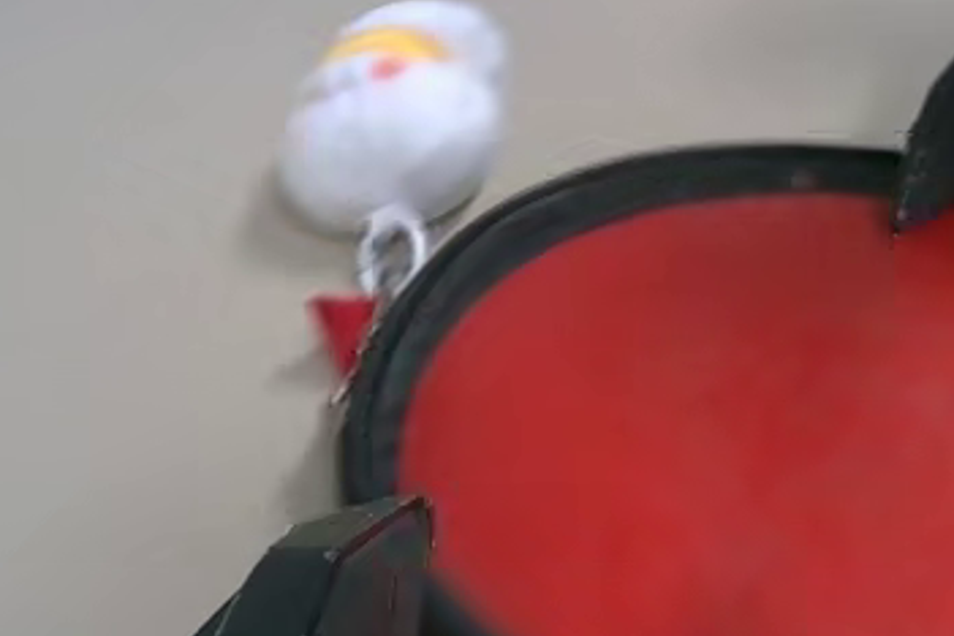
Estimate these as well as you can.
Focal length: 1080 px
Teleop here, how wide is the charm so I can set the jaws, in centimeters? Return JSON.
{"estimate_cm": 5.2}
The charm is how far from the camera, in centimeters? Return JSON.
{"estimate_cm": 25.1}
